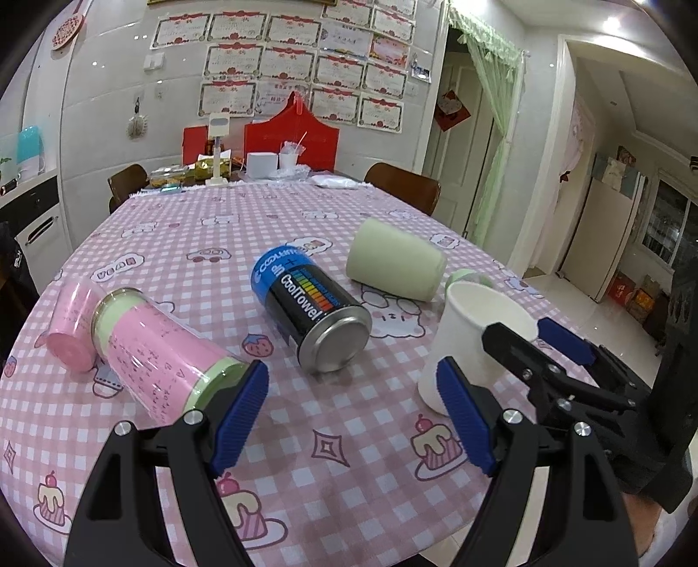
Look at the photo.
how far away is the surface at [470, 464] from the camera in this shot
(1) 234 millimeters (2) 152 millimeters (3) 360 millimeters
2

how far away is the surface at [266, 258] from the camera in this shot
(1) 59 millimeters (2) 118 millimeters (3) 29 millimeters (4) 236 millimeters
4

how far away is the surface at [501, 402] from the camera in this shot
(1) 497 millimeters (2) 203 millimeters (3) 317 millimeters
2

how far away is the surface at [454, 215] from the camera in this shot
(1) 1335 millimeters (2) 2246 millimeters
2

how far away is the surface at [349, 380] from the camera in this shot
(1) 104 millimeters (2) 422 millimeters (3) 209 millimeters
3

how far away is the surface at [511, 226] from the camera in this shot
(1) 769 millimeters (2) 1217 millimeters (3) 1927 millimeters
3

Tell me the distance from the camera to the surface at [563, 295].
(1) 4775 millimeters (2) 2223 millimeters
2

